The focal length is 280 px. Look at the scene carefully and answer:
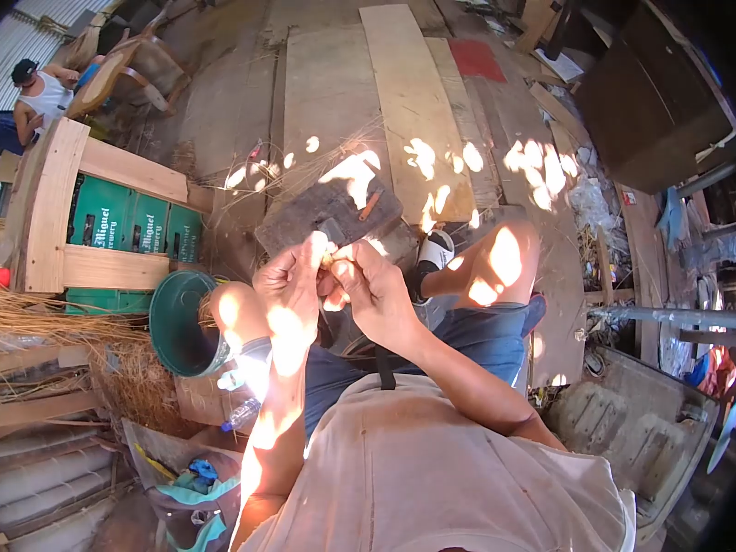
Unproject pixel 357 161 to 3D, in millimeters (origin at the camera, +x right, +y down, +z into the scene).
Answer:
(-18, -236, 548)

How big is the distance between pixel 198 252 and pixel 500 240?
3.652ft

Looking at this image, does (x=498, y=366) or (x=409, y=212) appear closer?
(x=498, y=366)

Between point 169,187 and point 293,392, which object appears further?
point 169,187

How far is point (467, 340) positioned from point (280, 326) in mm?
327

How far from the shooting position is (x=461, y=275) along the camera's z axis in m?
0.592

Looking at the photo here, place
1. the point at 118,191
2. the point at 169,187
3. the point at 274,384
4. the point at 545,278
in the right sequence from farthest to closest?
the point at 545,278
the point at 169,187
the point at 118,191
the point at 274,384

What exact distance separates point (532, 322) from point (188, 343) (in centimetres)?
116.3

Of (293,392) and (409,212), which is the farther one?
(409,212)

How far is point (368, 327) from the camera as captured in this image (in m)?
0.278

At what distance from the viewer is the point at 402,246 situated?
0.628 metres

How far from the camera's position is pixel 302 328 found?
0.856ft

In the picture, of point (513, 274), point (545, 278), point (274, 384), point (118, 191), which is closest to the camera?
point (274, 384)

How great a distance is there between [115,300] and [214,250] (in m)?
0.449

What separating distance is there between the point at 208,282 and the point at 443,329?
1.937ft

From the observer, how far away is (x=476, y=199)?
2.935 feet

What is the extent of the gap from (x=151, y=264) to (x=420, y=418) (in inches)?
33.58

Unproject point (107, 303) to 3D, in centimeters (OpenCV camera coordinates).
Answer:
(-77.9, 6.8, 58.0)

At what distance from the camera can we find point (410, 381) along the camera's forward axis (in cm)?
43.1

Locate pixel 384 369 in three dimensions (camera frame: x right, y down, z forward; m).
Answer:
(0.031, 0.160, 0.467)

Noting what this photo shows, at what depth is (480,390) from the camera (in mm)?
310

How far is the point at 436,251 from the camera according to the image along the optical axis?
2.843 feet

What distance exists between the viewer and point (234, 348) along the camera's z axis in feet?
1.507
